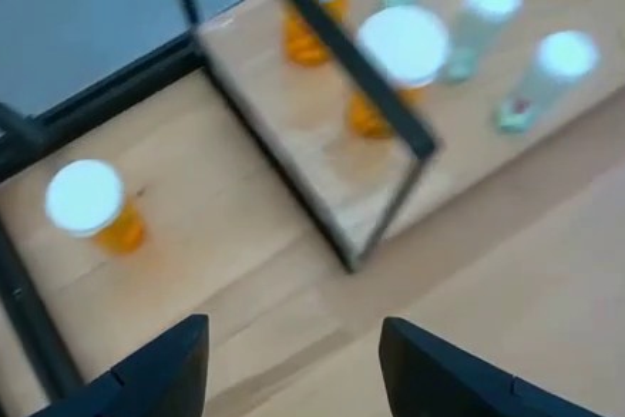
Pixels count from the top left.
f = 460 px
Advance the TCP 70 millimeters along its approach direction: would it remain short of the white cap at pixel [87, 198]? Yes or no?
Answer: Yes
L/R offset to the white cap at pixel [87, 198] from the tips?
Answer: Close to 108 millimeters to the left.
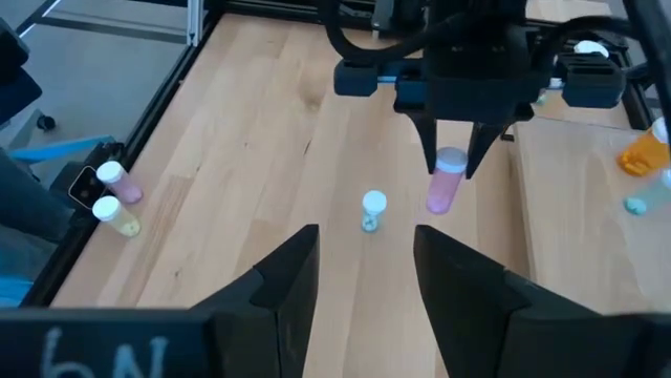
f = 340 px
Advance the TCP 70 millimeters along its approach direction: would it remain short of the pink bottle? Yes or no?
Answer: Yes
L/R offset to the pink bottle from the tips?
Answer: Close to 84 millimeters to the right.
